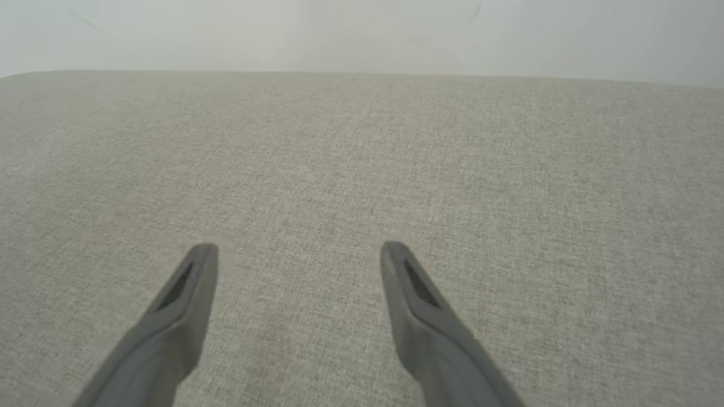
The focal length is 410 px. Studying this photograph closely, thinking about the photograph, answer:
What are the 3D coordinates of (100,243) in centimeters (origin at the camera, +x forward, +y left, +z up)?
(18.0, 12.3, -1.9)

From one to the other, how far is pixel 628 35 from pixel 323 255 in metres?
0.379

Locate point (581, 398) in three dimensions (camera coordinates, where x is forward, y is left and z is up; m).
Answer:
(0.121, -0.061, -0.055)

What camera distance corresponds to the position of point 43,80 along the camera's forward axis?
0.398m

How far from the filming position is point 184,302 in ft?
0.270

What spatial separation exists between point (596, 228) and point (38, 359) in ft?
0.715

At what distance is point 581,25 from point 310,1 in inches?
10.55

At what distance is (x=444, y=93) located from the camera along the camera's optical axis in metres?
0.281

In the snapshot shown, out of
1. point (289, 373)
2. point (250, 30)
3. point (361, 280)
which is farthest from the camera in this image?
point (250, 30)

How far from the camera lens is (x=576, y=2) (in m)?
0.387

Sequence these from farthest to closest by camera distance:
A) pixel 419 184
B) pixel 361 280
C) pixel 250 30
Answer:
pixel 250 30 > pixel 419 184 > pixel 361 280

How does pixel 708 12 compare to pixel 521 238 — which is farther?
pixel 708 12

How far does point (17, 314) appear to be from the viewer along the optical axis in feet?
0.504

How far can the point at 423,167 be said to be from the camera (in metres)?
0.206

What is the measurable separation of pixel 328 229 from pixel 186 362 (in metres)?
0.100

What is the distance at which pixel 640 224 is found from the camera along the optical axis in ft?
0.558

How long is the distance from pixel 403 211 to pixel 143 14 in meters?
0.532

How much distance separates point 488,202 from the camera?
18.4 centimetres

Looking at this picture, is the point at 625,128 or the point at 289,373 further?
the point at 625,128

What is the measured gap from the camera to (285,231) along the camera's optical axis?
0.578 ft

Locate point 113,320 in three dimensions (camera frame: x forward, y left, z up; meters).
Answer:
(0.148, 0.096, -0.046)

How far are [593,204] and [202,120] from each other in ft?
0.745
